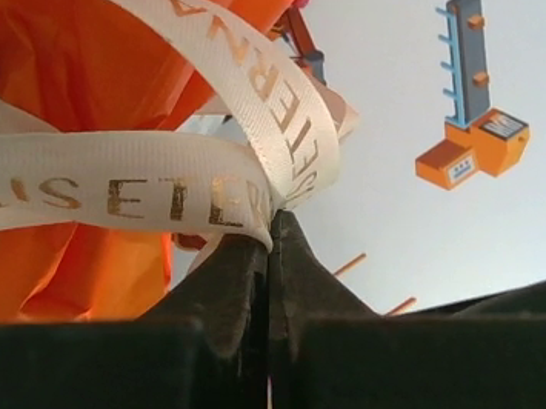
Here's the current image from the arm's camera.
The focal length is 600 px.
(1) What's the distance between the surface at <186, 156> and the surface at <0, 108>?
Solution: 0.062m
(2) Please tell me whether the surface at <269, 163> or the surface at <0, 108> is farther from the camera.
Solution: the surface at <0, 108>
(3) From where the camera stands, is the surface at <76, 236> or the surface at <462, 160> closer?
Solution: the surface at <76, 236>
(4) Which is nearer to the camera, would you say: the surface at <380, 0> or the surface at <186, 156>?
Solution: the surface at <186, 156>
